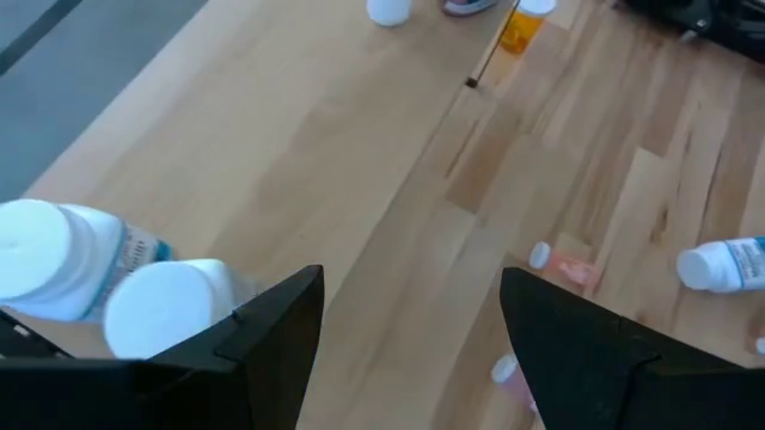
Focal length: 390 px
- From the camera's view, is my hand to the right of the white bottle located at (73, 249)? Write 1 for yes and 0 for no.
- 1
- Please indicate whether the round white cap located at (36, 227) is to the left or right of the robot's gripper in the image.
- left
